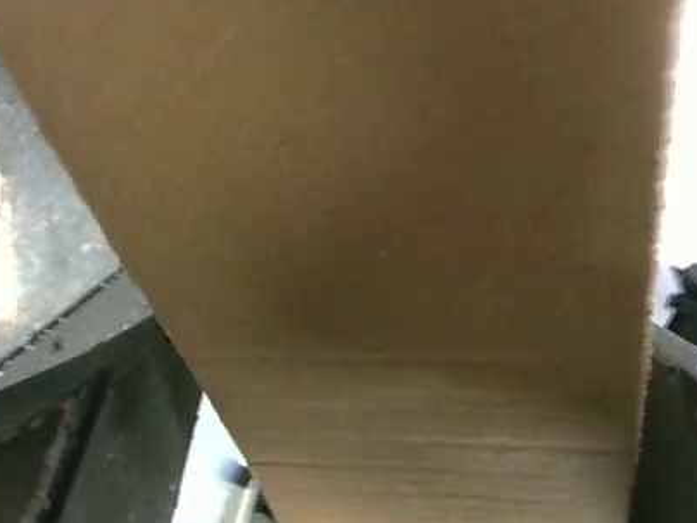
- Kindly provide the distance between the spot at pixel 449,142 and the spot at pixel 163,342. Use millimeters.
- Somewhere around 78 millimeters.
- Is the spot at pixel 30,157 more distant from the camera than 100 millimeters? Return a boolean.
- True
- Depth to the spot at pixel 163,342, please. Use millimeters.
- Around 123 millimeters.
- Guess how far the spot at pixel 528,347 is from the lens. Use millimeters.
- 82 millimeters from the camera.
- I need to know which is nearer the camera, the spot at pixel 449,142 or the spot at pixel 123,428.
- The nearer one is the spot at pixel 449,142.
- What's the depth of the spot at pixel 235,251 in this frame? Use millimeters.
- 77 millimeters.
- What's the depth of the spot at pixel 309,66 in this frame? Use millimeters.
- 59 millimeters.
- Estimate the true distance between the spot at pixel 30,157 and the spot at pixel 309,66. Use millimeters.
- roughly 237 millimeters
